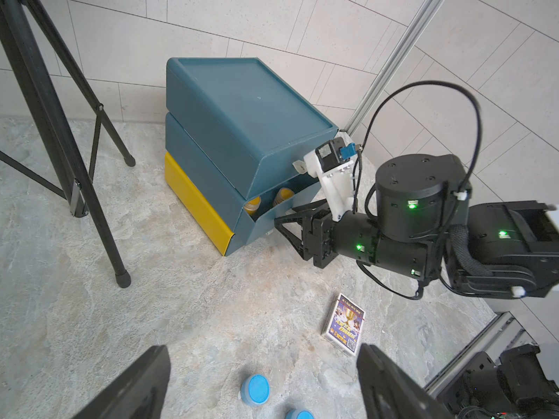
[INFO] sideways alignment to the tripod @ 7,15: Left 7.5 inches.
[INFO] hand-frame displacement to the blue can @ 254,386: Left 0.5 inches; down 9.2 inches; forward 4.7 inches.
[INFO] the tripod @ 7,15 distance along gripper axis: 6.2 inches.
[INFO] the tripod @ 7,15 vertical alignment error from the tool axis, hand camera: Up 5.4 inches.
